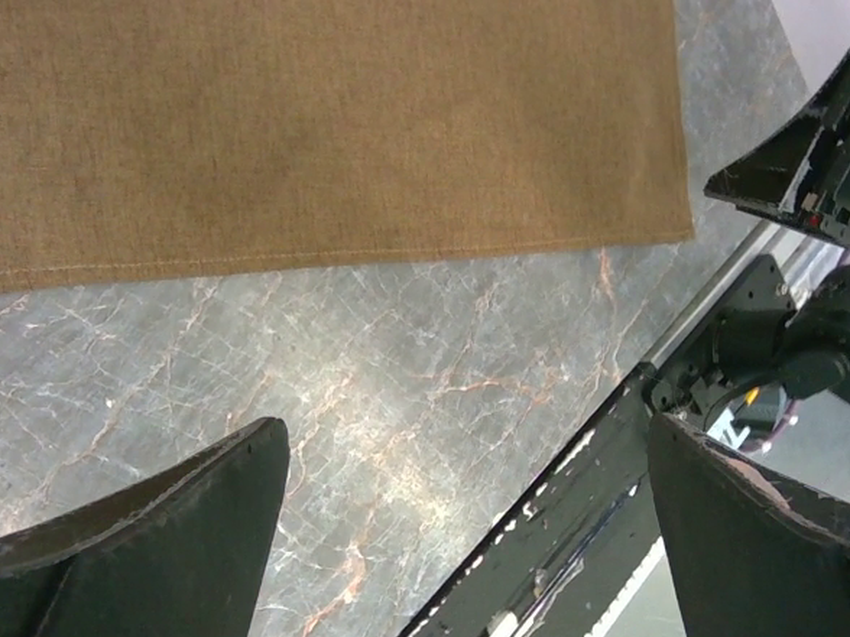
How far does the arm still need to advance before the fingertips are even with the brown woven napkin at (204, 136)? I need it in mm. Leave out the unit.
211

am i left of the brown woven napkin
no

